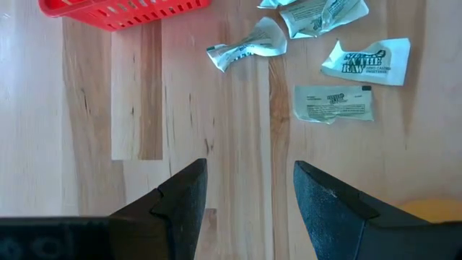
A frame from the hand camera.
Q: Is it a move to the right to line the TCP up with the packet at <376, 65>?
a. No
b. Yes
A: b
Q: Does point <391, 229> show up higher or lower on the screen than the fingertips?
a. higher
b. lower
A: b
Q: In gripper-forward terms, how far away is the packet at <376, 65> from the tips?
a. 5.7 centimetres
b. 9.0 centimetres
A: b
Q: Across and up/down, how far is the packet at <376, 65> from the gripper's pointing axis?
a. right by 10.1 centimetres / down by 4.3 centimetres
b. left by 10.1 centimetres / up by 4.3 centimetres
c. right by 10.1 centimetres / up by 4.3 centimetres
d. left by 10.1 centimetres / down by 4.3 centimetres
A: c
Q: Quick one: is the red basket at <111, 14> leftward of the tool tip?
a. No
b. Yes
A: b
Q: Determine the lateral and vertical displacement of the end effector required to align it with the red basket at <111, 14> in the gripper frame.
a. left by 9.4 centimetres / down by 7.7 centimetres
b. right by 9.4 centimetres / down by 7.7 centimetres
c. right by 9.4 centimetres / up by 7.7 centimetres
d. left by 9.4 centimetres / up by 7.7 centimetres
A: d
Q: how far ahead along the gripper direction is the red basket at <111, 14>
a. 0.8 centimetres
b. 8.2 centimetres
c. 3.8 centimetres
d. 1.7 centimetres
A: b
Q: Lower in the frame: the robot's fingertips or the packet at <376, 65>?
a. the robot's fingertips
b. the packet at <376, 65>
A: a
